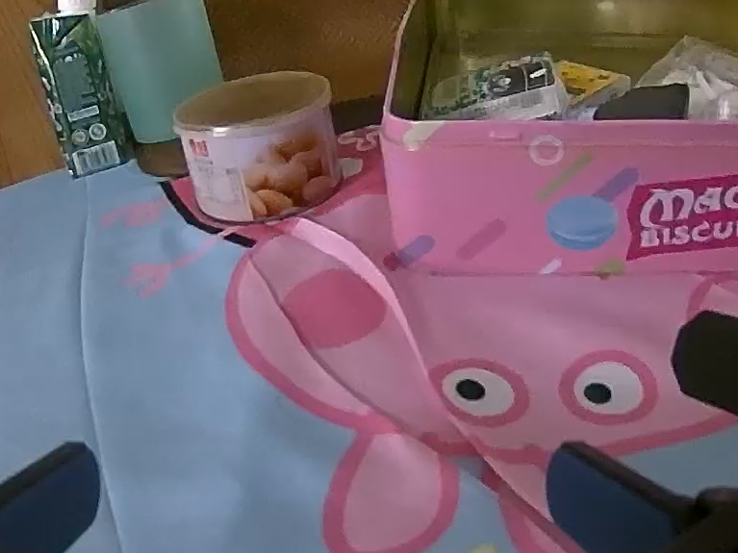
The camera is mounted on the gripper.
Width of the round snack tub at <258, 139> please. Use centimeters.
7.8 cm
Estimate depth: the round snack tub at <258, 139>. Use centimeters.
34.8 cm
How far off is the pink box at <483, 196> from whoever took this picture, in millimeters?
278 mm
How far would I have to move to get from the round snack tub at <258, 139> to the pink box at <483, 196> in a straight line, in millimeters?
125 mm
